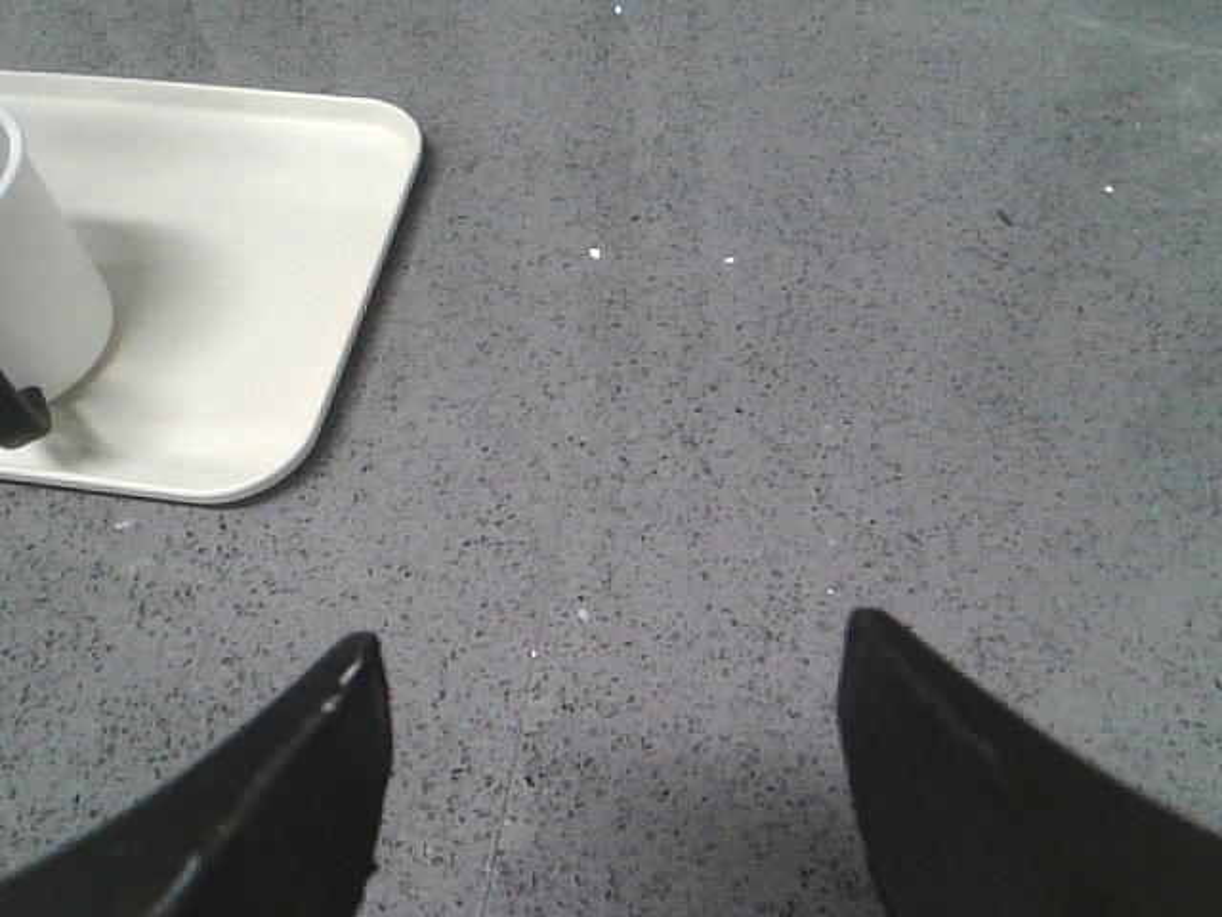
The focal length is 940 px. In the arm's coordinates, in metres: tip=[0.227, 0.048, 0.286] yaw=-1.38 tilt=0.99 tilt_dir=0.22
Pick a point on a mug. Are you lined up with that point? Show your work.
Mug: pixel (58, 316)
Going straight down, the gripper lands: below the image
Offset right in the image ≈ -0.213 m
Offset up in the image ≈ 0.202 m
Image right, in the arm's axes = (cos(yaw), sin(yaw)) = (cos(-1.38), sin(-1.38)) = (0.190, -0.982)
Image up, in the arm's axes = (-sin(yaw), cos(yaw)) = (0.982, 0.190)
Move = offset right × image right + offset up × image up = -0.213 × (0.190, -0.982) + 0.202 × (0.982, 0.190) = (0.158, 0.248) m
Goal = tip + move = (0.227, 0.048) + (0.158, 0.248) = (0.385, 0.296) m
Length of the move = √(0.158² + 0.248²) = 0.294 m
Lined up (within 0.02 m)? 0.294 ≥ 0.02, so no
